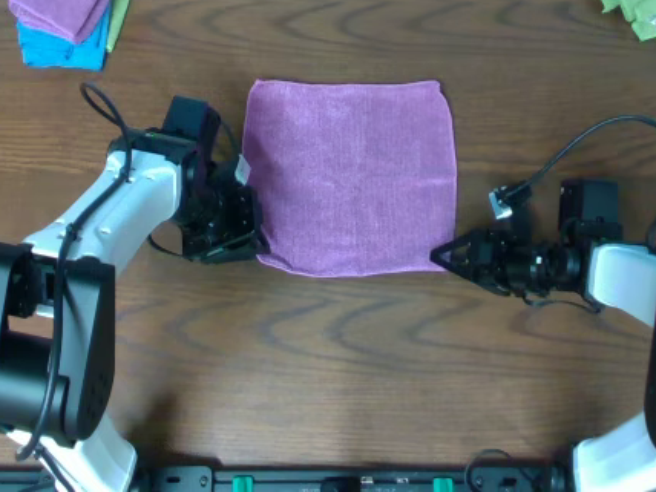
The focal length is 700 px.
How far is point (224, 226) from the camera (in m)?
0.780
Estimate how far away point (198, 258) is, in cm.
81.1
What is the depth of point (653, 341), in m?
0.507
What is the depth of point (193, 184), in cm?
66.8
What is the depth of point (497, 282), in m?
0.812
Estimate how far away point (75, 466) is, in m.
0.569
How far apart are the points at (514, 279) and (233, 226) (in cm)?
33.2
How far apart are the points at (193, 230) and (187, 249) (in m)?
0.059
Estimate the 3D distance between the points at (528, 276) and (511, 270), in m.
0.021
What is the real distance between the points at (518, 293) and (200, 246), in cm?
38.8
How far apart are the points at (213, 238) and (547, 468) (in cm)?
42.7
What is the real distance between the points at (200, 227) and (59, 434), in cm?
32.0
